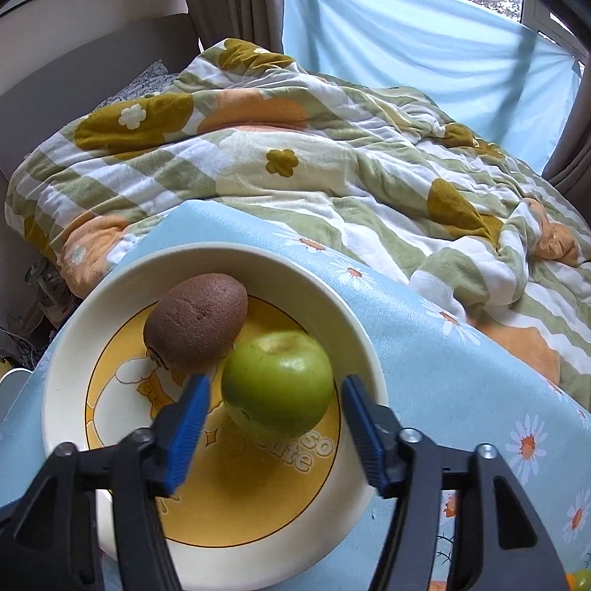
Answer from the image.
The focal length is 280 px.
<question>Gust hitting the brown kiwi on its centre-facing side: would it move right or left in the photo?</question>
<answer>left</answer>
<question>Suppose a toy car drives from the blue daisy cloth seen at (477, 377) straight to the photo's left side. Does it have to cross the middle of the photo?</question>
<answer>yes</answer>
